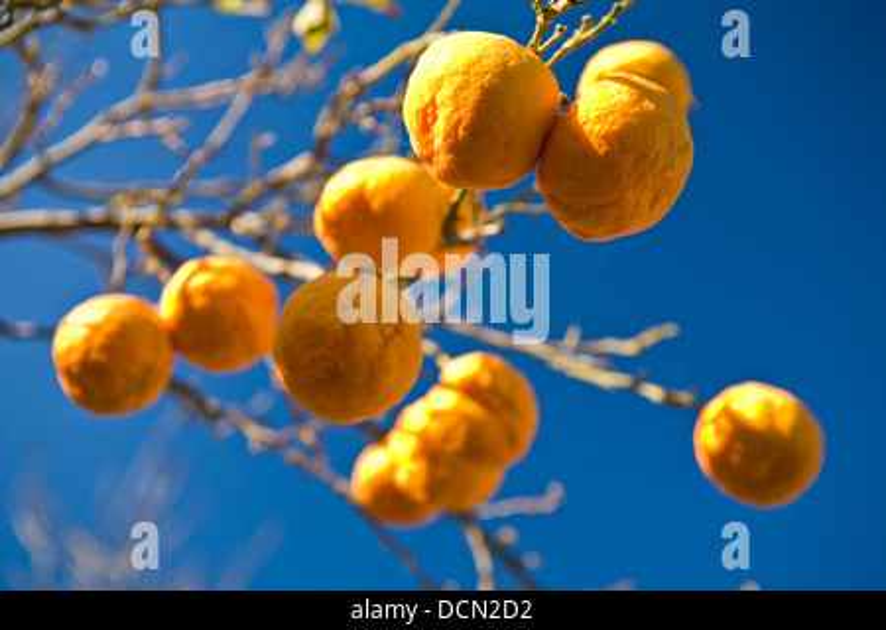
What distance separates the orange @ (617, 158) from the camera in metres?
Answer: 0.379m.
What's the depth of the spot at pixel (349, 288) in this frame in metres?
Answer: 0.441m.
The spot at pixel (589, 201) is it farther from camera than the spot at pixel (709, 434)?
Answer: No.
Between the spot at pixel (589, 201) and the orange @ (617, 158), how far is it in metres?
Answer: 0.022m.
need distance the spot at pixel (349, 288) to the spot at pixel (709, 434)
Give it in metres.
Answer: 0.270m.
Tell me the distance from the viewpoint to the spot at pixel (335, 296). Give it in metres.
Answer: 0.436m.
